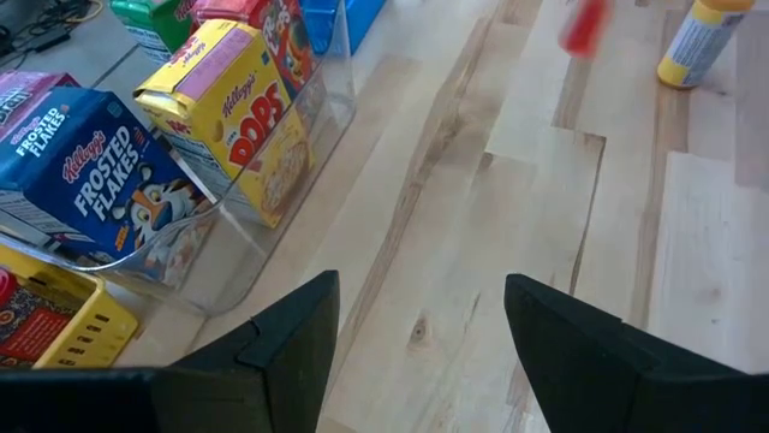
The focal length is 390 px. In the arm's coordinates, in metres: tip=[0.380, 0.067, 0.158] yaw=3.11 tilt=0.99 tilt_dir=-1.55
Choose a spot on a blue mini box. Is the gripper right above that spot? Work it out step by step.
Blue mini box: pixel (90, 191)
Where the gripper would land: (429, 401)
Offset right in the picture ≈ -0.177 m
Offset up in the picture ≈ 0.087 m
Picture right, in the arm's axes = (cos(yaw), sin(yaw)) = (cos(3.11), sin(3.11)) = (-1.000, 0.032)
Picture up, in the arm's axes = (-sin(yaw), cos(yaw)) = (-0.032, -1.000)
Move = offset right * picture right + offset up * picture up = -0.177 * (-1.000, 0.032) + 0.087 * (-0.032, -1.000) = (0.174, -0.093) m
New position = tip + move = (0.380, 0.067) + (0.174, -0.093) = (0.554, -0.026) m
Distance to move = sqrt(0.174^2 + (-0.093)^2) = 0.197 m
Lined up (within 0.02 m)? 0.197 >= 0.02, so no
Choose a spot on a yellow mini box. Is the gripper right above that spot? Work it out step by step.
Yellow mini box: pixel (246, 114)
Where the gripper would land: (429, 401)
Offset right in the picture ≈ -0.101 m
Offset up in the picture ≈ 0.143 m
Picture right, in the arm's axes = (cos(yaw), sin(yaw)) = (cos(3.11), sin(3.11)) = (-1.000, 0.032)
Picture up, in the arm's axes = (-sin(yaw), cos(yaw)) = (-0.032, -1.000)
Move = offset right * picture right + offset up * picture up = -0.101 * (-1.000, 0.032) + 0.143 * (-0.032, -1.000) = (0.096, -0.146) m
New position = tip + move = (0.380, 0.067) + (0.096, -0.146) = (0.476, -0.079) m
Distance to move = sqrt(0.096^2 + (-0.146)^2) = 0.175 m
Lined up (within 0.02 m)? 0.175 >= 0.02, so no
